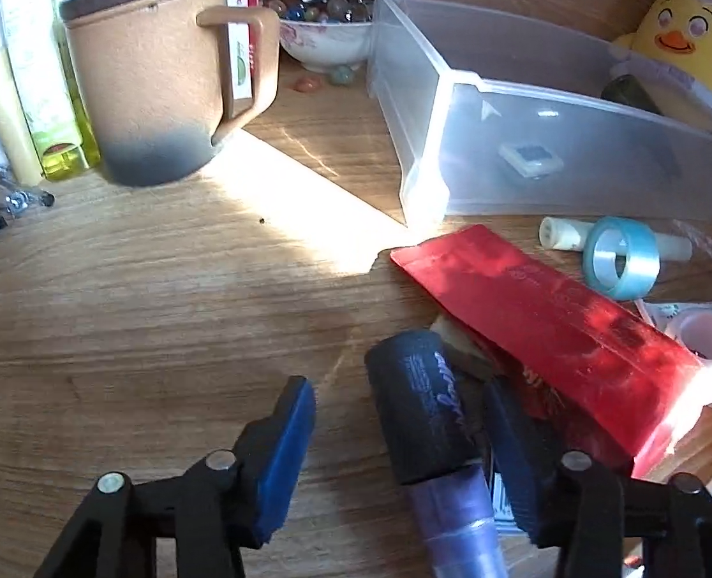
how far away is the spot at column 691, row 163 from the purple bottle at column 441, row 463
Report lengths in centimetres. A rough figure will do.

22

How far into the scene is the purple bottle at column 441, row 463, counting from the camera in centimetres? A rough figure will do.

10

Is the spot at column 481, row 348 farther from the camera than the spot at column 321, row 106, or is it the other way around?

spot at column 321, row 106

